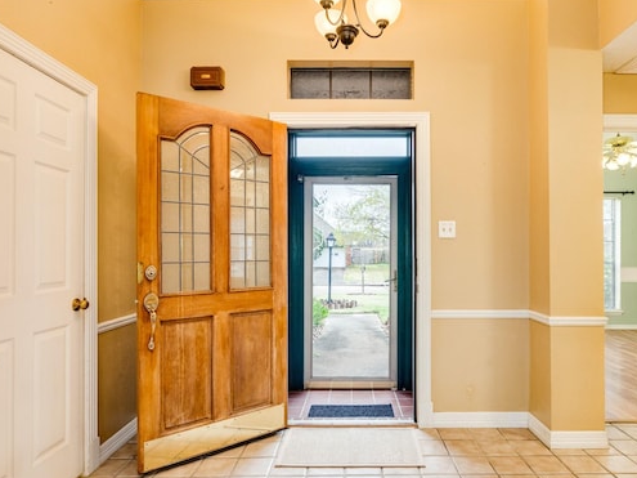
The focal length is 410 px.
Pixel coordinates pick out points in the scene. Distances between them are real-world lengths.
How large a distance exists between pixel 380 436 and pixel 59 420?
6.13 ft

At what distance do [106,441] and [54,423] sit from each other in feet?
1.60

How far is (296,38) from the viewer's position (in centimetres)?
307

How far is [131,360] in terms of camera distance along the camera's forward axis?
291cm

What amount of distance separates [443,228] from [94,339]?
231 cm

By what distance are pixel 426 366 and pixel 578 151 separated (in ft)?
5.77

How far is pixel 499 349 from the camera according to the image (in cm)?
287

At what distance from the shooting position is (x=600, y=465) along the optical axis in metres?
2.25

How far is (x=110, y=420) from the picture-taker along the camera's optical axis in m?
2.67

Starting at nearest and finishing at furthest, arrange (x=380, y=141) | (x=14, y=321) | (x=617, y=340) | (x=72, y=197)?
(x=14, y=321), (x=72, y=197), (x=380, y=141), (x=617, y=340)

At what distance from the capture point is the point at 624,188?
20.6 feet

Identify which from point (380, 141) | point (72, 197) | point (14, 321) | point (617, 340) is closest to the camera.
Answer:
point (14, 321)

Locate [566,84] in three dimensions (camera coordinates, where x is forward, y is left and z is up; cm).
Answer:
(259, -161, 100)

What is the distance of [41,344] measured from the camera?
2.15m

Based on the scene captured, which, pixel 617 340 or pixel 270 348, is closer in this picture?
pixel 270 348

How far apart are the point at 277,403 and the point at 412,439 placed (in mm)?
953

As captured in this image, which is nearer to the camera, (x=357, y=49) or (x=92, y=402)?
(x=92, y=402)

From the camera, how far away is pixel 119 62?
2855 mm

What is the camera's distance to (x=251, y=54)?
122 inches

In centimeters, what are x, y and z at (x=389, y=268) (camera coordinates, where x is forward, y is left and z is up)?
(390, -68, -28)

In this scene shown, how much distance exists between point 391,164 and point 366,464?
99.2 inches

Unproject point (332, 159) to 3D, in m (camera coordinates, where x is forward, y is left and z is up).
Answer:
(3.85, -0.14, 0.73)
